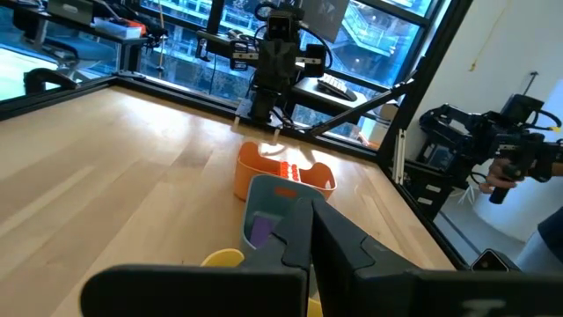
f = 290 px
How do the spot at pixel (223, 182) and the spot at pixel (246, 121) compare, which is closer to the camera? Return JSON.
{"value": "spot at pixel (223, 182)"}
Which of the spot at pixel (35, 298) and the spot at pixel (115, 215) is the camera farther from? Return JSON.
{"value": "spot at pixel (115, 215)"}
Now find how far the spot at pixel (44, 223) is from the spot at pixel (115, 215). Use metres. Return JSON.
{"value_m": 0.066}
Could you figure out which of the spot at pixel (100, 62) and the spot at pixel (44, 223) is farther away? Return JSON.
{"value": "spot at pixel (100, 62)"}
